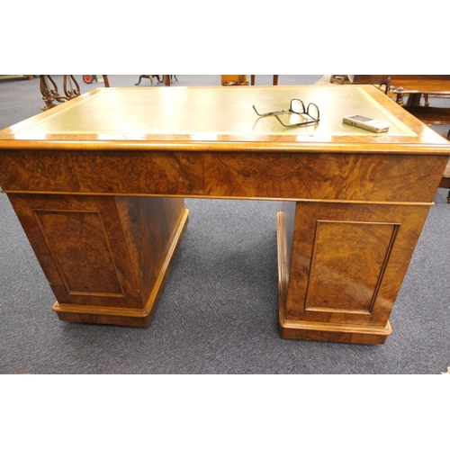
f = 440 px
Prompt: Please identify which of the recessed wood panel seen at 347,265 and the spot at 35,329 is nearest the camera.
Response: The recessed wood panel seen at 347,265, it seems.

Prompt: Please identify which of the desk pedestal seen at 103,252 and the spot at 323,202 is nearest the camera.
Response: The spot at 323,202, it seems.

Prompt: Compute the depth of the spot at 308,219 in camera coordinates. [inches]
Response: Close to 59.1 in.

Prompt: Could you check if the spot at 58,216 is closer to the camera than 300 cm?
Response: yes

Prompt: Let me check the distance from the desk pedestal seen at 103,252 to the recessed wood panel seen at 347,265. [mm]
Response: Around 915 mm, point to point.

